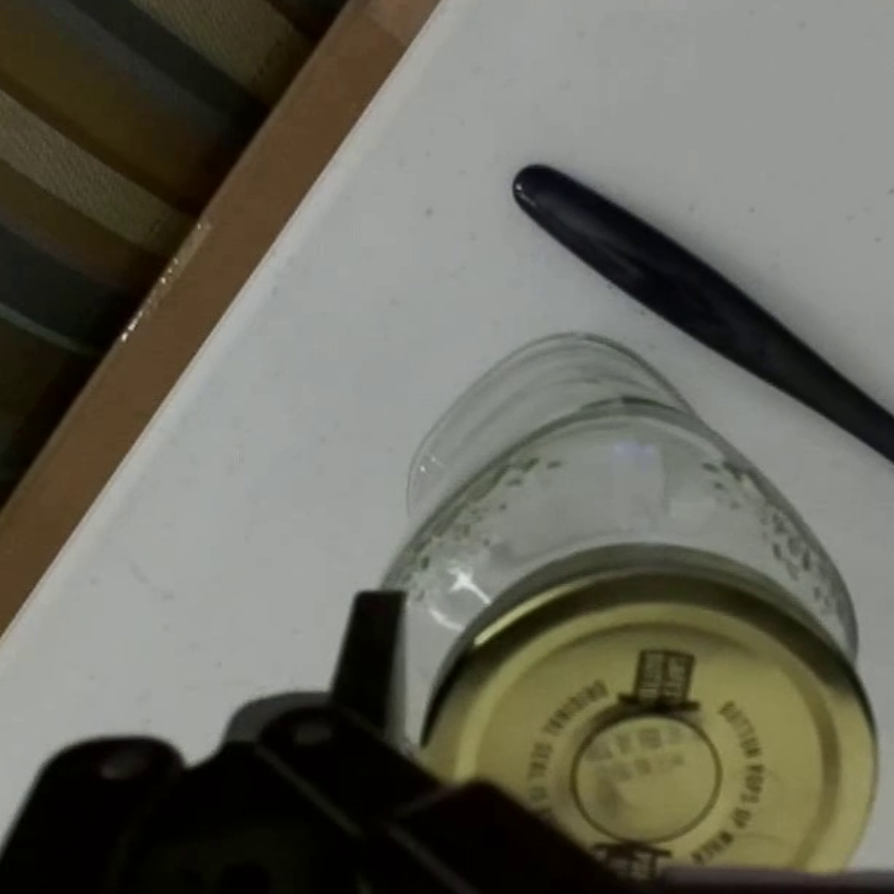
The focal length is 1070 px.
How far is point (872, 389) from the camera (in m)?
0.312
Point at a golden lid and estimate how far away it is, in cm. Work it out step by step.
Position in the image: (653, 702)
Endpoints: (460, 649), (873, 787)
Size in the image = sqrt((873 - 460)^2 + (787 - 649)^2) = 435 px
True size ≈ 6.0 cm
Distance from the camera = focal length * true size / size in the image = 1070 * 6.0 / 435 = 14.8 cm
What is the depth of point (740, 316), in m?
0.293
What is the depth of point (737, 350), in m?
0.295
